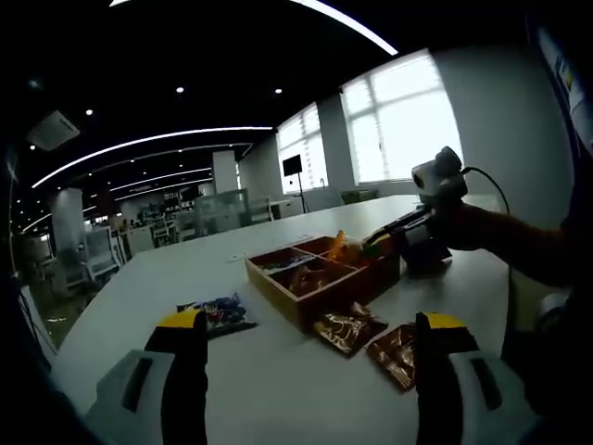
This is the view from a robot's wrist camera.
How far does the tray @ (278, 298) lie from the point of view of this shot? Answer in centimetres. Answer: 24.3 centimetres
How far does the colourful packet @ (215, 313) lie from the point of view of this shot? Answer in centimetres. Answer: 21.9 centimetres
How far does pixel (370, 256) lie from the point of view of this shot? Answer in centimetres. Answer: 27.1 centimetres
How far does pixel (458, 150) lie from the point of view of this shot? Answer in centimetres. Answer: 164.2 centimetres
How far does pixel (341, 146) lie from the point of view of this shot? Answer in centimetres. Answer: 307.7 centimetres
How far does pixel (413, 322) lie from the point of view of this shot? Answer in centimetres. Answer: 18.1 centimetres
